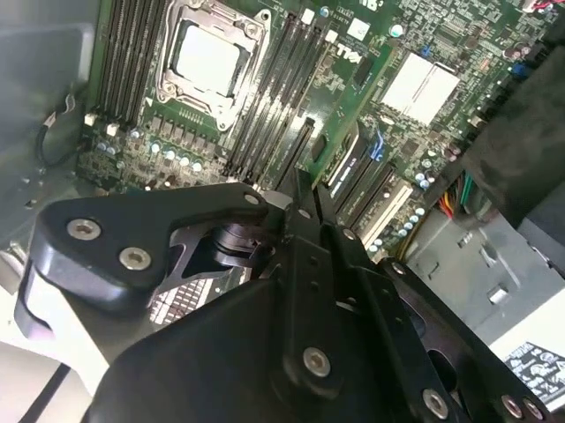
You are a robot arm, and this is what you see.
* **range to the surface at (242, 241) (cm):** 11.8
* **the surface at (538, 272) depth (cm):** 20.2
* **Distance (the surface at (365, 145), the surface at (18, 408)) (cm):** 177.8
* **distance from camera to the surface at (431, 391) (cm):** 6.9
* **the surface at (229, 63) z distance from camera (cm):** 27.3
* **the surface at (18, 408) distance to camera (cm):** 136.5
